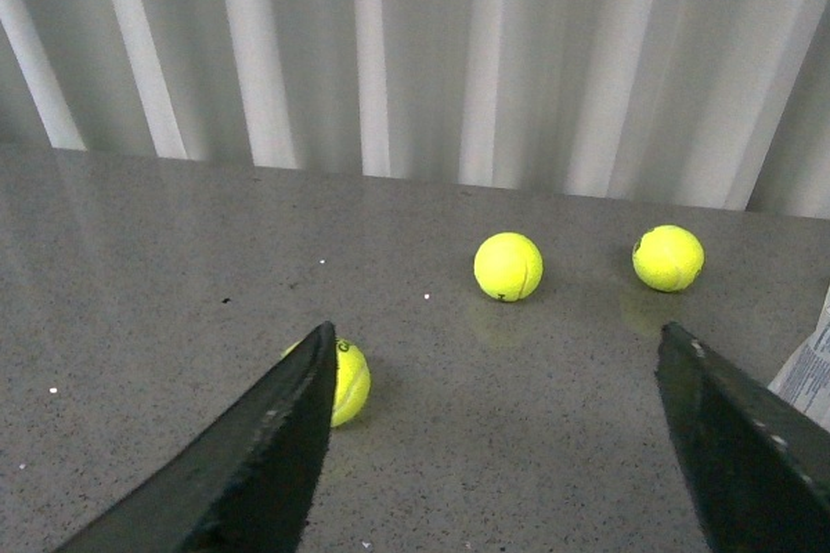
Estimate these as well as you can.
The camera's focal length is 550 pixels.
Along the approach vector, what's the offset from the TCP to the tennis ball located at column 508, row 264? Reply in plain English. 36 cm ahead.
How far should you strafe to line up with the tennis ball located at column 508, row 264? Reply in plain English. 5 cm right, more or less.
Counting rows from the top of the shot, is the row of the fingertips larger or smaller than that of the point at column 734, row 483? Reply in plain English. The row number is smaller for the fingertips.
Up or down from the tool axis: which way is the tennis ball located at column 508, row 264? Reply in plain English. It's down.
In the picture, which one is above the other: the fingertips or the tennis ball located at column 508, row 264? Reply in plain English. In the picture, the tennis ball located at column 508, row 264 is above the fingertips.
